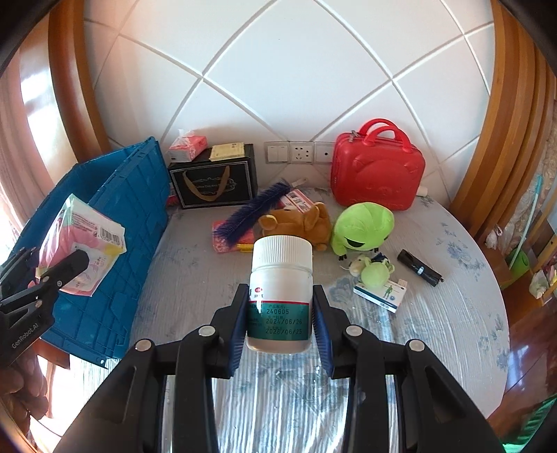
how much further is the spot at pixel (126, 277) than the spot at pixel (159, 367) from the cam
Use a full sentence.
The camera's distance to the spot at pixel (126, 277) is greater than its distance to the spot at pixel (159, 367) by 32.0 centimetres.

What is the depth value of the spot at pixel (423, 213)? Use a full sentence.
The distance between the lens and the spot at pixel (423, 213) is 68.1 centimetres.

What is the depth value of the spot at pixel (399, 307)? Use a full sentence.
The spot at pixel (399, 307) is at a depth of 45.4 centimetres.

How much distance separates the camera from the spot at pixel (112, 165)? Use a full sentence.
In camera coordinates, the spot at pixel (112, 165) has a depth of 53.4 centimetres.

What distance is the spot at pixel (296, 73) from the camera at? Use a full sentence.
The camera depth at the spot at pixel (296, 73) is 50.2 centimetres.

Work out how far the spot at pixel (306, 409) is from the camera's viewpoint. Use a full sentence.
The spot at pixel (306, 409) lies at roughly 31.9 centimetres from the camera.

Measure the spot at pixel (423, 213) to the spot at pixel (112, 165), straight line. Use a full sentence.
The spot at pixel (112, 165) lies at a distance from the spot at pixel (423, 213) of about 113.5 centimetres.

